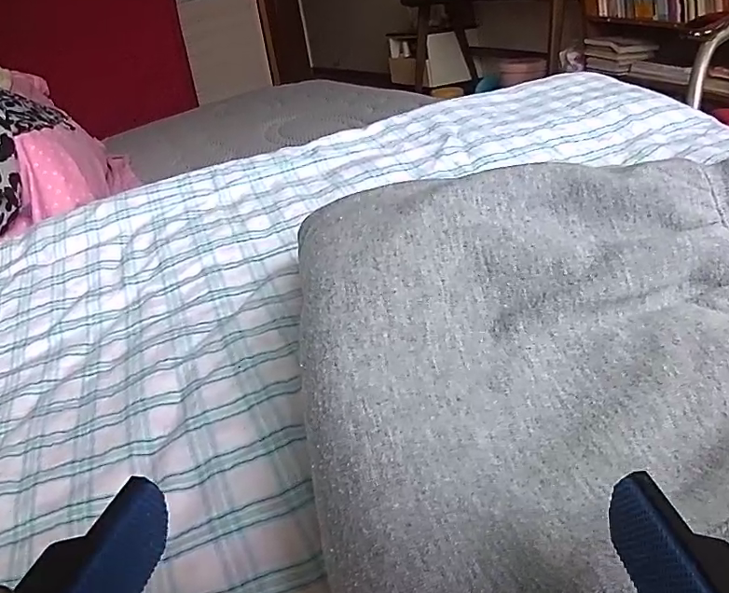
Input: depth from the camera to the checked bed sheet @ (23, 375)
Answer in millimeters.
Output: 352 millimeters
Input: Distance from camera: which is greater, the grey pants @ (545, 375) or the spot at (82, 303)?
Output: the spot at (82, 303)
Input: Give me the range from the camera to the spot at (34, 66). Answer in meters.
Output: 2.694 meters
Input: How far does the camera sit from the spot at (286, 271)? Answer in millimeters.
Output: 408 millimeters
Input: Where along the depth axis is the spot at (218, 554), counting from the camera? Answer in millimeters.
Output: 201 millimeters
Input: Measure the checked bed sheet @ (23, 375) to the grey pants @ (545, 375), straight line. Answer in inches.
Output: 13.6 inches
